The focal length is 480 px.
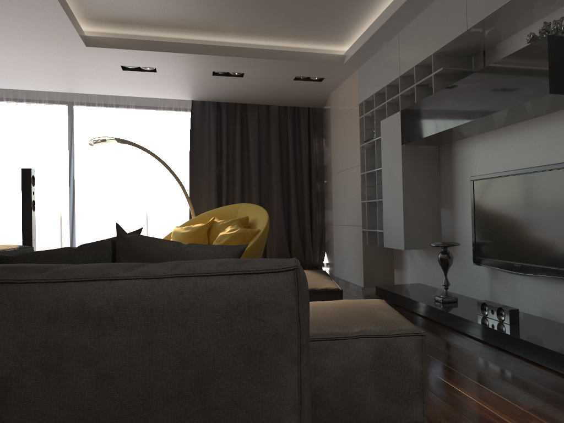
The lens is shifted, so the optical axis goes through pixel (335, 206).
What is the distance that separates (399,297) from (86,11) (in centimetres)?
376

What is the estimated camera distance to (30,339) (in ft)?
4.46

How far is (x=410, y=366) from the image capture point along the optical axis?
5.94 ft

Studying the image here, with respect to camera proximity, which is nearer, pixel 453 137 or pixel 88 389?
pixel 88 389

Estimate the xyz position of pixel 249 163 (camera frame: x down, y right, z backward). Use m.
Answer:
(-0.64, -1.28, -7.26)

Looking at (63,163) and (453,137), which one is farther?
(63,163)

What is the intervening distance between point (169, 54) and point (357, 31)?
75.4 inches

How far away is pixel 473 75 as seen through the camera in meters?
3.30

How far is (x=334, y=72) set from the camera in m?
5.68

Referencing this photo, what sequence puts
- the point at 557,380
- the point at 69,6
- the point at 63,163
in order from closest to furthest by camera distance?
the point at 557,380 → the point at 69,6 → the point at 63,163

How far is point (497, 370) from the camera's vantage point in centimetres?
253

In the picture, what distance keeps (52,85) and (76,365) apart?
5.66 meters

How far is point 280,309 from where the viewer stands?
1465 mm

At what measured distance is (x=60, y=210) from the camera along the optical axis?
6.61 metres

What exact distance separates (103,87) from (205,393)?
18.6 feet

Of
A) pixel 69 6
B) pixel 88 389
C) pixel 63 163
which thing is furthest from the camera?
pixel 63 163

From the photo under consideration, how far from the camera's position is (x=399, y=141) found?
14.7 feet

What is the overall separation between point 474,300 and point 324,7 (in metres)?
2.85

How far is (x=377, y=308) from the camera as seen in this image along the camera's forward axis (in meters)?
2.17

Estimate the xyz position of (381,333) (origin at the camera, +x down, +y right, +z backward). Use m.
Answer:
(0.48, 0.17, -1.82)

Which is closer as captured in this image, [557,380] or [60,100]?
[557,380]

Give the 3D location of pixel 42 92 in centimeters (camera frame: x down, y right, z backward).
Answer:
(-155, -396, -655)

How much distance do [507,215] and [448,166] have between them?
113 cm
